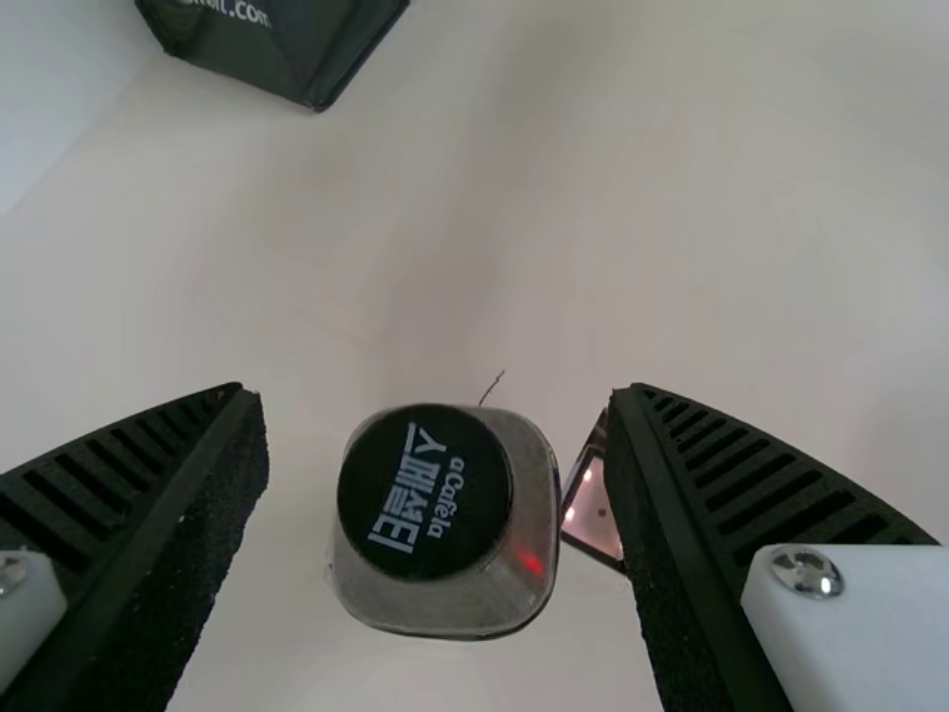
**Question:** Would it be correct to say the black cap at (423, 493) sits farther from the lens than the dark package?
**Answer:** no

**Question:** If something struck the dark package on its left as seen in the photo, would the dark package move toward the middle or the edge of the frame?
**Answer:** the middle

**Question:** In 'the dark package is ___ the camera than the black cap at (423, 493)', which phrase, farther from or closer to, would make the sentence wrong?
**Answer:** closer to

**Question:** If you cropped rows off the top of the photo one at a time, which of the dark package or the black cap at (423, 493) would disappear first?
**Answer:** the dark package

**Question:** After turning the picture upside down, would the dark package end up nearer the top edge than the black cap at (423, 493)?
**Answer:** no

